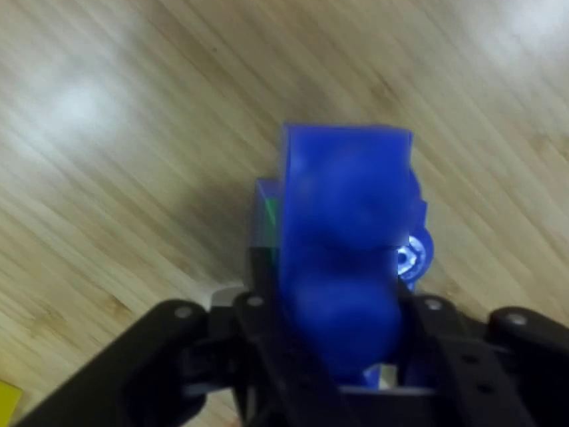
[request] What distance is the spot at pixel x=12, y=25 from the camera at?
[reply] ~185 millimeters
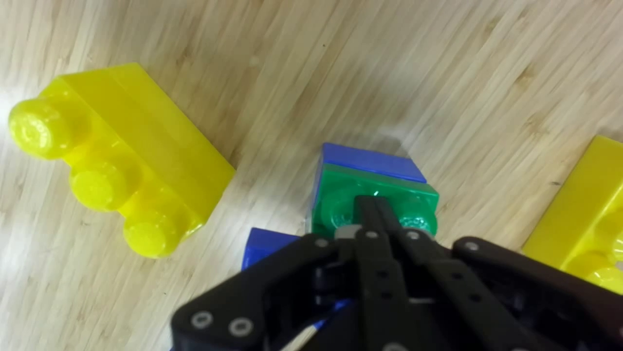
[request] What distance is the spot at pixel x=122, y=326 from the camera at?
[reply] ~311 millimeters
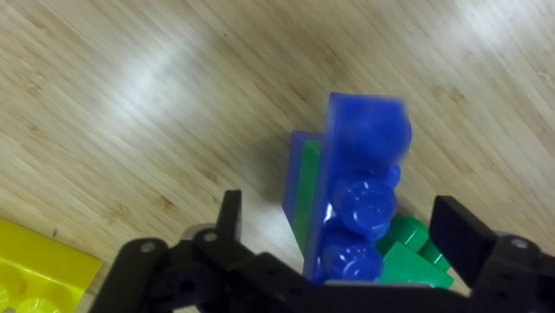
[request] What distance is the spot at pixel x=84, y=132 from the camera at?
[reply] ~237 millimeters
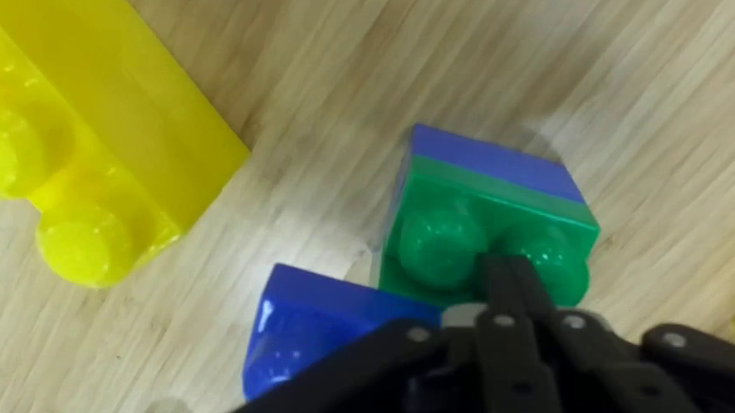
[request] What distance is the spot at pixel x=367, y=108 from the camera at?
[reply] ~236 millimeters
